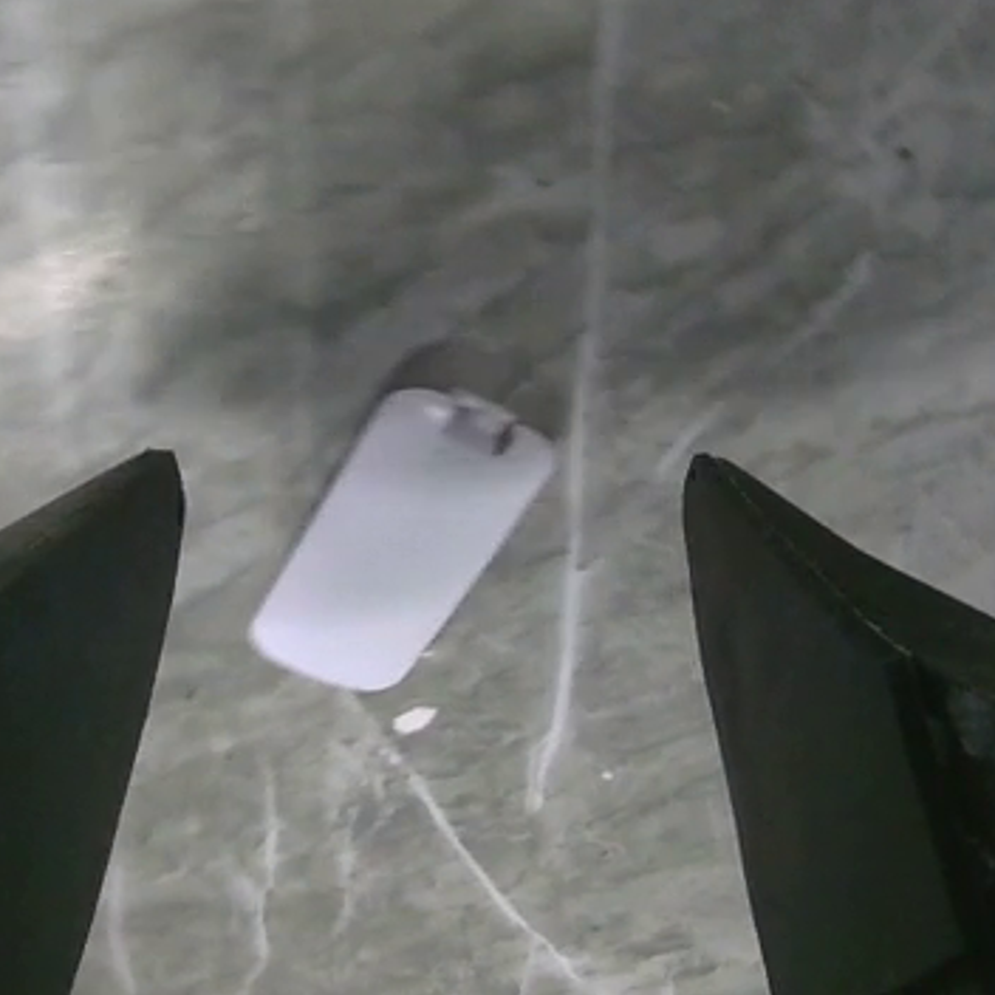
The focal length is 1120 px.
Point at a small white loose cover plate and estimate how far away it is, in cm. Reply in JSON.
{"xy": [399, 535], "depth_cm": 16.9}
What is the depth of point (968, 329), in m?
0.162
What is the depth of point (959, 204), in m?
0.153
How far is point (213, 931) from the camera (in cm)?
22.1
